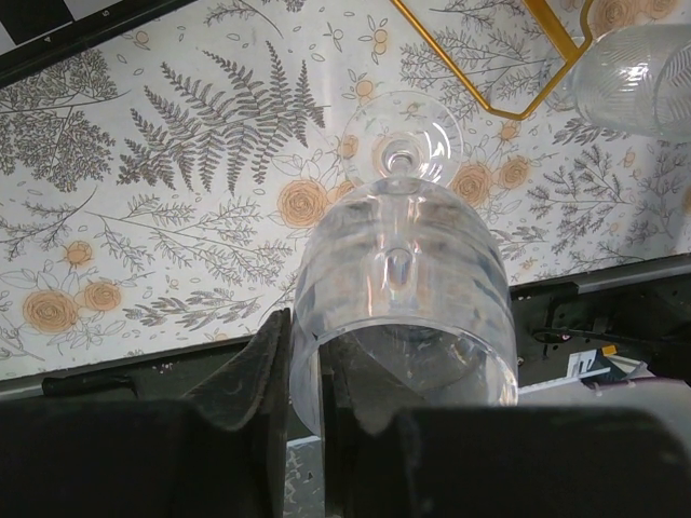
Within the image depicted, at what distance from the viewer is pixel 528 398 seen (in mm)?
538

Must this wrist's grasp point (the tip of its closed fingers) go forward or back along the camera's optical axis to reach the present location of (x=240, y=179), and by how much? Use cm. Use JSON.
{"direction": "forward", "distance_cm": 20.0}

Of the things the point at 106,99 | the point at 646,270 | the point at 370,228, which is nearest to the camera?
the point at 370,228

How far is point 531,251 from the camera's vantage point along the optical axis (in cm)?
45.5

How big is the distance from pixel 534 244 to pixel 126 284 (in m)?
0.368

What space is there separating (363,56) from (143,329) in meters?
0.276

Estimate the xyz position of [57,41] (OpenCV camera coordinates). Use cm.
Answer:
(-17.0, -12.9, 26.3)

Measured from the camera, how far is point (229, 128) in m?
0.331

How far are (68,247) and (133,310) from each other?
69 millimetres

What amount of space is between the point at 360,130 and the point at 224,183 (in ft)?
0.367

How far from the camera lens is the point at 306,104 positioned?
340 millimetres

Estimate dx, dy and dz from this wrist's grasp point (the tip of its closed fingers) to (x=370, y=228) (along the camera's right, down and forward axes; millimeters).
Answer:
(19, -29, -12)

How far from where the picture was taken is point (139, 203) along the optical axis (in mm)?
334

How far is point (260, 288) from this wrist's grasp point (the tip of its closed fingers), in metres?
0.249

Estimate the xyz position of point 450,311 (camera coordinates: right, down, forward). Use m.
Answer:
(0.026, 0.013, 0.118)

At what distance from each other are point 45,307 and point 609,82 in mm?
441

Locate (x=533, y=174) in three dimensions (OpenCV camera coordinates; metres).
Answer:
(0.166, -0.075, 0.420)

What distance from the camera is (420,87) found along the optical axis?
359 mm

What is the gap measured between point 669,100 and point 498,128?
0.427ft

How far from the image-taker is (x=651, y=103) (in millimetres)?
291

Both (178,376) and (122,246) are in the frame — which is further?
(178,376)

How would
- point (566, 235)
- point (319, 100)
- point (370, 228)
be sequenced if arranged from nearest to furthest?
point (370, 228), point (319, 100), point (566, 235)

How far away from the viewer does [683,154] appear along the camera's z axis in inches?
18.05

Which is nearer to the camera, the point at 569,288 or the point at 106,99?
the point at 106,99

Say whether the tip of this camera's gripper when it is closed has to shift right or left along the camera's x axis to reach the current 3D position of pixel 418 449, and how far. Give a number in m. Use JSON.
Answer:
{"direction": "right", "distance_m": 0.016}

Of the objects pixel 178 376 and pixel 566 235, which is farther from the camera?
pixel 566 235

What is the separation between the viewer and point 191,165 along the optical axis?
33.4cm
